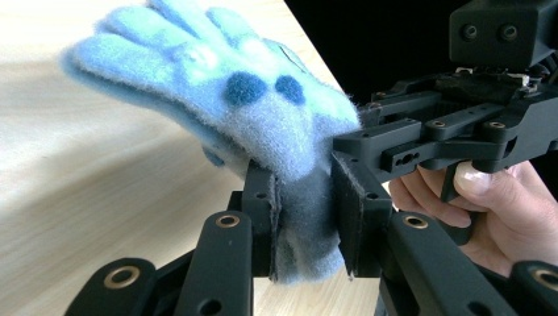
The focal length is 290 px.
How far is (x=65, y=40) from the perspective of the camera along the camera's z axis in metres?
0.165

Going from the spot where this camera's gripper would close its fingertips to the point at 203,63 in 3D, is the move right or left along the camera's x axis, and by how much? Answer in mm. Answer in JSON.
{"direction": "left", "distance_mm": 32}

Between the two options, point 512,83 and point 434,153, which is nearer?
point 434,153

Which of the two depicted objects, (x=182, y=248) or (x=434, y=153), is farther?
(x=182, y=248)

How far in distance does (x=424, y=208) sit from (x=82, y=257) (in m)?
0.200

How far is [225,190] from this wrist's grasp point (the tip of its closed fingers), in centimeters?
10.2

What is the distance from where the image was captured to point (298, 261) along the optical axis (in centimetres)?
9.0

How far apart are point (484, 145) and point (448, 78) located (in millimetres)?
68

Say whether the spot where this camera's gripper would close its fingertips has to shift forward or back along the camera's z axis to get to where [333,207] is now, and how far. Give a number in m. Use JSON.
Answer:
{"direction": "back", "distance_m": 0.020}

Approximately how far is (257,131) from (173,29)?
1.69 inches

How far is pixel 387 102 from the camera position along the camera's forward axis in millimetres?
164

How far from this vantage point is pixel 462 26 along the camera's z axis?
16.6cm

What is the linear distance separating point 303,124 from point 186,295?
0.067 meters

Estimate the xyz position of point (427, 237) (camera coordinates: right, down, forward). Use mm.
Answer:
(31, 17, 60)

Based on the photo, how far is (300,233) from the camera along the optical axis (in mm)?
88

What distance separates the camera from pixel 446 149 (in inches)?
4.97

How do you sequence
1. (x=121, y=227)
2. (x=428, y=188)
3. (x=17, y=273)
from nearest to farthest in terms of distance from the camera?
(x=17, y=273)
(x=121, y=227)
(x=428, y=188)

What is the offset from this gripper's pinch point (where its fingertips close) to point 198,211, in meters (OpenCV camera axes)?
(-0.060, 0.026, 0.066)

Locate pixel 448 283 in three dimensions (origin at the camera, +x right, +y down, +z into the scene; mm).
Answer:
(29, 21, 48)

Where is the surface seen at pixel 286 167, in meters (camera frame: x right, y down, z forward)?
(0.002, 0.003, 0.089)

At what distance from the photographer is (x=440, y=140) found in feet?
0.407

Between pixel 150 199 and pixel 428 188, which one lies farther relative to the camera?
pixel 428 188

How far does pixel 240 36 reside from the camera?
0.102 m

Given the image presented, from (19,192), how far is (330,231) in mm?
132

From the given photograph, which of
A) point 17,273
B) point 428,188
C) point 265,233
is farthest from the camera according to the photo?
point 428,188

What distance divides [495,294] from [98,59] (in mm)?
104

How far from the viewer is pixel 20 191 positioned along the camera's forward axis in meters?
0.122
